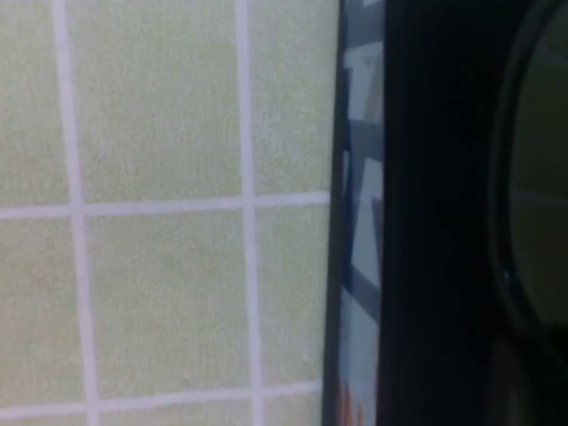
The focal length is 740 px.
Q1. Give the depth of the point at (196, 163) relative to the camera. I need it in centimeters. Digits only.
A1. 17.2

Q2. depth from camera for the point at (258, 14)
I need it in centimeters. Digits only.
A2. 17.0

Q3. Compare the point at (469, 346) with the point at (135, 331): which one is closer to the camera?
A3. point at (469, 346)

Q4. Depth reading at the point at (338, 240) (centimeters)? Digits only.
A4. 17.7

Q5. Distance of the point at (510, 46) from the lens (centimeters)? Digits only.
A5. 15.0

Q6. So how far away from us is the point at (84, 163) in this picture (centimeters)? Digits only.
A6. 16.9

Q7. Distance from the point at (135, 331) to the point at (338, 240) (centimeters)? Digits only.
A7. 5.3

